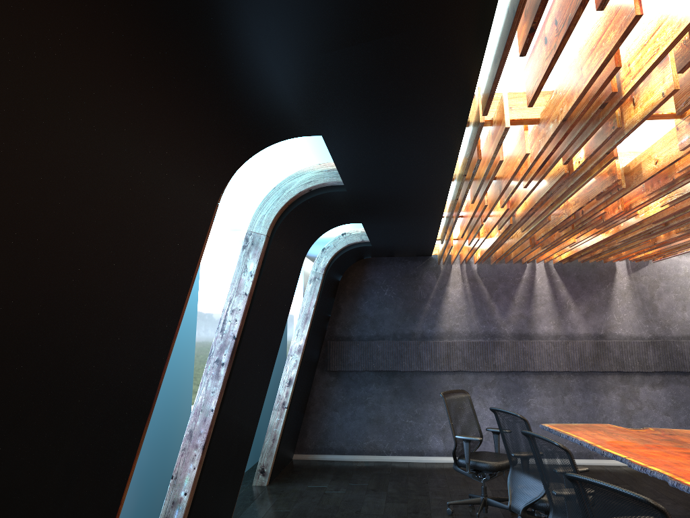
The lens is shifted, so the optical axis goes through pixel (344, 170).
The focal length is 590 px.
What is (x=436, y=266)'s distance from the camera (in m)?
9.60

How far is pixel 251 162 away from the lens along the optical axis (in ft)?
20.1

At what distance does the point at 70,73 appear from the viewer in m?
2.02

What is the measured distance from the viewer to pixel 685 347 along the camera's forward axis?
886 cm

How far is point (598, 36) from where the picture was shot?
2.44m

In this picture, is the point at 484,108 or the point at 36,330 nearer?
the point at 36,330

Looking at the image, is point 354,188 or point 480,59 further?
point 354,188

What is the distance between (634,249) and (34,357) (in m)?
7.70

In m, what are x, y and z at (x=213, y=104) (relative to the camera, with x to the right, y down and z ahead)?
(-0.64, -0.32, 2.89)

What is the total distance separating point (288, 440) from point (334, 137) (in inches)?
240

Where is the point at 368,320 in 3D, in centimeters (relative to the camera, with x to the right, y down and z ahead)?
(37, 241, 948)

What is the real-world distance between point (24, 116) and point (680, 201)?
4911 millimetres

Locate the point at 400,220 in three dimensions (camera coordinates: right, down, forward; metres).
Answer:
(0.60, 0.54, 6.39)

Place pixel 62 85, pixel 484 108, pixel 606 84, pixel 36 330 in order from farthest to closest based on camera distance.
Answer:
pixel 484 108
pixel 606 84
pixel 36 330
pixel 62 85

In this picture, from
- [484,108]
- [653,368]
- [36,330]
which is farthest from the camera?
[653,368]

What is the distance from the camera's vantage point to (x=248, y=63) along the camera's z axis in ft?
8.77

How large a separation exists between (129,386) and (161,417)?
2883 millimetres

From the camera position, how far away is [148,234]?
2.85 m

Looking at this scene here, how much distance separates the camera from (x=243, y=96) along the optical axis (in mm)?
2971

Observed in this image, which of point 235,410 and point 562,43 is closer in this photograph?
point 562,43

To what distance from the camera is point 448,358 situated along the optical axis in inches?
361

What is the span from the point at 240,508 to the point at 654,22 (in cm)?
645

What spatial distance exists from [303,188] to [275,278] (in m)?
0.99
